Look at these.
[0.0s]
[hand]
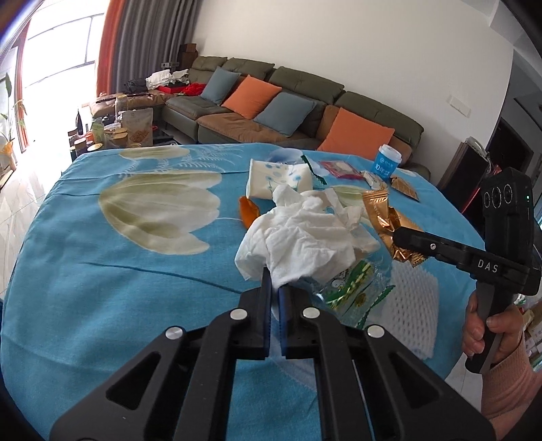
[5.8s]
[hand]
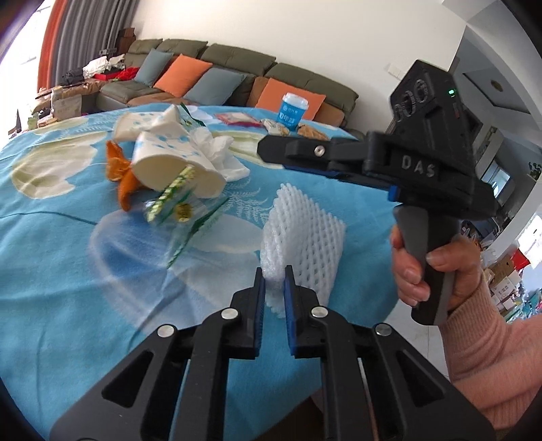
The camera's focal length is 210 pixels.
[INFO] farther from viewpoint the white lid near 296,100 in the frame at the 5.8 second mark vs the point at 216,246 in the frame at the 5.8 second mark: white lid near 296,100 in the frame at the 5.8 second mark
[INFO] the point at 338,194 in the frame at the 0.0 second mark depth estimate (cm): 32.3
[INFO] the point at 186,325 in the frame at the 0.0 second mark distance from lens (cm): 12.9
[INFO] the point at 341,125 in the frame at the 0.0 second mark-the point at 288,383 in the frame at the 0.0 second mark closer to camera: point at 288,383 in the frame at the 0.0 second mark
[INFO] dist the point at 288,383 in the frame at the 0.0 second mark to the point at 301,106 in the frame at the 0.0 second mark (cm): 162.6
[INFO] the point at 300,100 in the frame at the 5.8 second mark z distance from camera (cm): 39.4
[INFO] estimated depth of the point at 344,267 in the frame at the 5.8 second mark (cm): 18.6
